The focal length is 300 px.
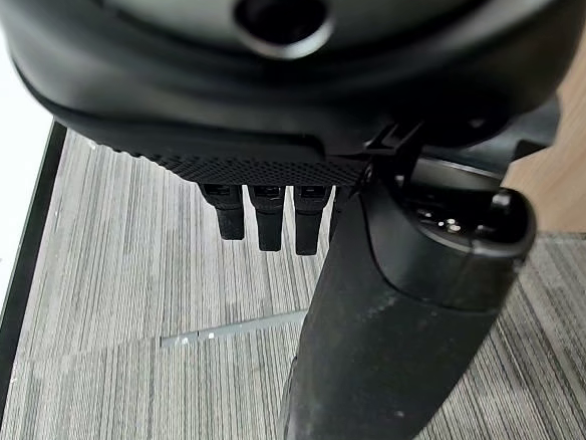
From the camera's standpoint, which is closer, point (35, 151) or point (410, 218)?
point (410, 218)

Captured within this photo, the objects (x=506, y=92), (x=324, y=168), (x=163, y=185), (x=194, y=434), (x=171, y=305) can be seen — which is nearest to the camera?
(x=506, y=92)

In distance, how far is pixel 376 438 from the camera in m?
0.085

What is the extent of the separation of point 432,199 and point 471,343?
0.108 feet

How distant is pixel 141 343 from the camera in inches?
20.51

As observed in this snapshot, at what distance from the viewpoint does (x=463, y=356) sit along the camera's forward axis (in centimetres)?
6.7

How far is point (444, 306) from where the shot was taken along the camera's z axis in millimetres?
63

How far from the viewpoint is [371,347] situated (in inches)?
2.94

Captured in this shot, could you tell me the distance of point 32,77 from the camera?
0.057 metres

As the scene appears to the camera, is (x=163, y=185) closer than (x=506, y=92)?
No

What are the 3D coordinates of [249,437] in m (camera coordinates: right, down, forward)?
(-0.064, 0.317, 0.427)

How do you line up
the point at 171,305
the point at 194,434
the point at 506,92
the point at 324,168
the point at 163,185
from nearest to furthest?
the point at 506,92, the point at 324,168, the point at 194,434, the point at 171,305, the point at 163,185

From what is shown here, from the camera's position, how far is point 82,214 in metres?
0.691

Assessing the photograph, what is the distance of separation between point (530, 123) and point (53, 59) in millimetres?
86

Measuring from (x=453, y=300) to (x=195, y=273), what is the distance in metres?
0.576

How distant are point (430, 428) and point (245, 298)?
0.346 meters

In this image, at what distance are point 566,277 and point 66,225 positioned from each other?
0.969m

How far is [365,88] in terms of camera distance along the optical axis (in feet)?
0.178

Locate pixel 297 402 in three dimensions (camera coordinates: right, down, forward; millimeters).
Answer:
(2, 62, 101)

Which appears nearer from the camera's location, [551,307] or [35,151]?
[551,307]

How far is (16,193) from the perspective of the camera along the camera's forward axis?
0.682 metres

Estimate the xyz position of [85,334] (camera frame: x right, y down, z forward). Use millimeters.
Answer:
(-371, 204, 539)

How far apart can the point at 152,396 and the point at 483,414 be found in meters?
0.496
